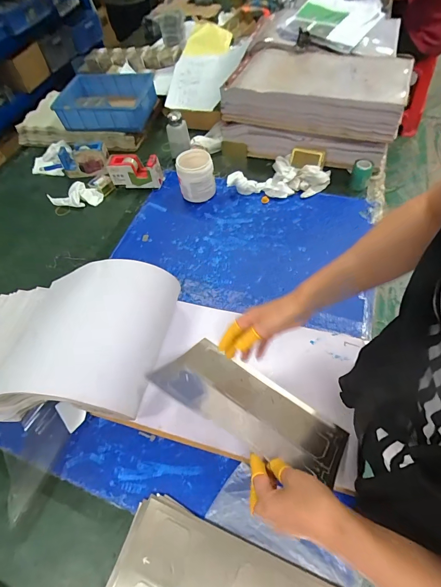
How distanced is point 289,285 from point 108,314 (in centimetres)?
39.2

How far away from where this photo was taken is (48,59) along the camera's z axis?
1.880 m

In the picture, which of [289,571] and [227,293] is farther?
[227,293]

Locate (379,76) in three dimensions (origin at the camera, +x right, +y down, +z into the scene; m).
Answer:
(0.431, -0.590, 0.851)

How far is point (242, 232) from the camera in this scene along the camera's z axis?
2.630 ft

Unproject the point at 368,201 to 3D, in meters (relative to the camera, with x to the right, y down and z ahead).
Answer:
(0.389, -0.243, 0.825)

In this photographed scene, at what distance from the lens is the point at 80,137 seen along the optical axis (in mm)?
1016

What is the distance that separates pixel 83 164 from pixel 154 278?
1.871ft

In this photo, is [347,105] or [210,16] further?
[210,16]

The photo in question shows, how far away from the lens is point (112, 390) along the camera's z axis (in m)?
0.461

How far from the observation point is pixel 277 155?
94.7 centimetres

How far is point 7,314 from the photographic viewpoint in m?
0.680

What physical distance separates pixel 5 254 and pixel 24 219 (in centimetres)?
16.0

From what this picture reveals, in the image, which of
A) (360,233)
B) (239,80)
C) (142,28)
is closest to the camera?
(360,233)

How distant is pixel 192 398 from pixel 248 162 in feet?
2.506

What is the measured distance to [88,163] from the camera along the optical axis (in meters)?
0.920

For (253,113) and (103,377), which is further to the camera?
(253,113)

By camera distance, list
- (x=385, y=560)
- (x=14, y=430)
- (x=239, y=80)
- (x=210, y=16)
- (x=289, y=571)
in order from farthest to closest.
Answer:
1. (x=210, y=16)
2. (x=239, y=80)
3. (x=14, y=430)
4. (x=289, y=571)
5. (x=385, y=560)

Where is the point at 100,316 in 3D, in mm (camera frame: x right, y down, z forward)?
(-200, 38, 522)

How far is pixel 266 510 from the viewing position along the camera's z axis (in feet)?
1.125

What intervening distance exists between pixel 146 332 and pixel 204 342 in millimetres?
123

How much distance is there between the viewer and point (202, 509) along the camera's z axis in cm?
48.3

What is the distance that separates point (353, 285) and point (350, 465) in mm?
272
